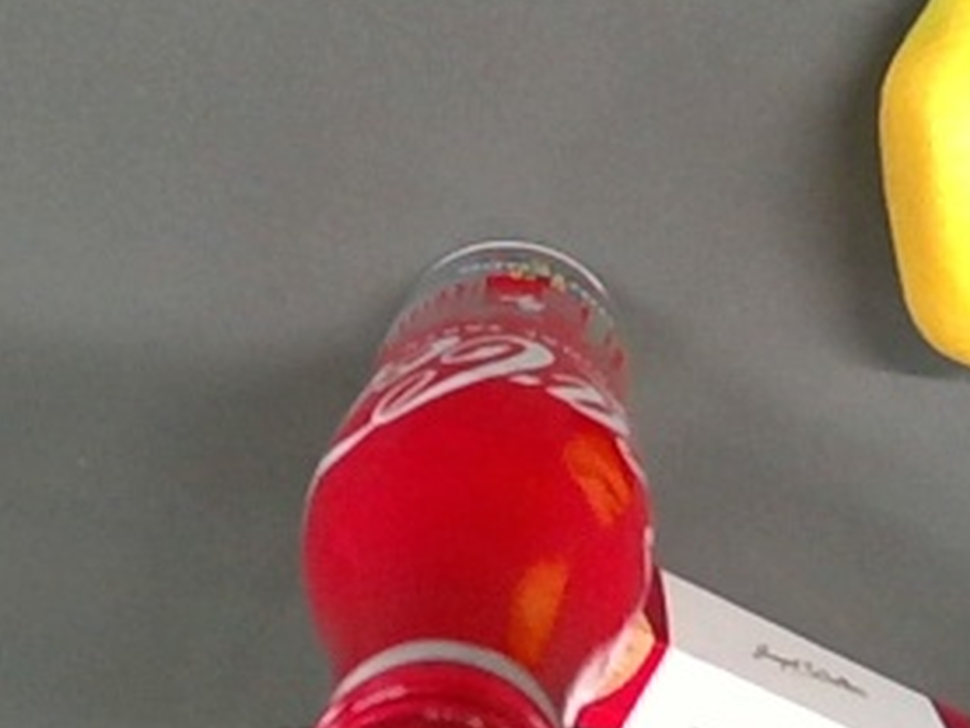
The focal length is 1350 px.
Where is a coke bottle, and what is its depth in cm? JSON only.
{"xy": [477, 519], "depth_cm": 16.5}
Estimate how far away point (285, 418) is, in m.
0.30
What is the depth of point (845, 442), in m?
0.30
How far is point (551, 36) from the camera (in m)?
0.28
